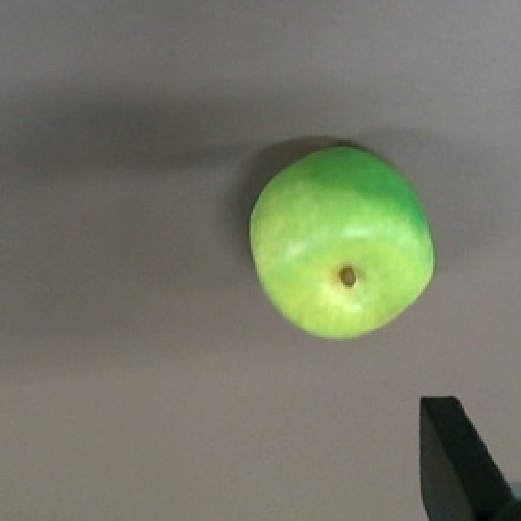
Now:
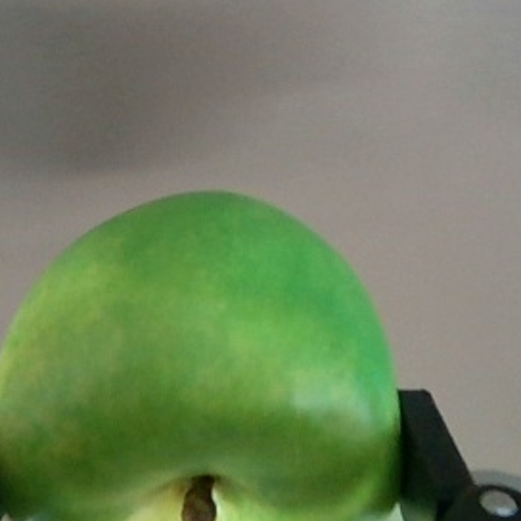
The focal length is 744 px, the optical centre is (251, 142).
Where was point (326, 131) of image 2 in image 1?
[151, 288]
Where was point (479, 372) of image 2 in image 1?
[320, 516]
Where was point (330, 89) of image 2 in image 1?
[150, 253]
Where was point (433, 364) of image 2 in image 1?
[276, 507]
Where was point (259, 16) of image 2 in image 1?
[87, 194]
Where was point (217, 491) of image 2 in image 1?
moved
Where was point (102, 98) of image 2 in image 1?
out of view
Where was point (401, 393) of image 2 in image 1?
on the gripper
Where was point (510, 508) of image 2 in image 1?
on the gripper
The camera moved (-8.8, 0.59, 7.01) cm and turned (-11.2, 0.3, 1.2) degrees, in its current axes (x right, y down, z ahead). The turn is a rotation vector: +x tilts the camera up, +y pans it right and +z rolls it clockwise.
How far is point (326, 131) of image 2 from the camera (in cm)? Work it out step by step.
Same point in image 1: (151, 288)
Lens distortion: small
With the camera's turn undone = (151, 288) rotated by (11.2, -0.3, -1.2) degrees = (150, 143)
Disparity in x = 150 - 326 = -176 px
Pixels from centre = 150 - 251 = -101 px
Depth = (focal length * move right - pixels from centre * move ahead) / disparity = (744 * (-8.8) - (-101) * 7.01) / (-176) = (-6547.2 - (-708.01)) / (-176) = -5839.19 / (-176) = 33.2 cm
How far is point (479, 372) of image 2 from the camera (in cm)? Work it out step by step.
Same point in image 1: (320, 516)
Lens distortion: small
With the camera's turn undone = (320, 516) rotated by (11.2, -0.3, -1.2) degrees = (317, 347)
Disparity in x = 317 - 479 = -162 px
Pixels from centre = 317 - 251 = 66 px
Depth = (focal length * move right - pixels from centre * move ahead) / disparity = (744 * (-8.8) - 66 * 7.01) / (-162) = (-6547.2 - 462.66) / (-162) = -7009.86 / (-162) = 43.3 cm
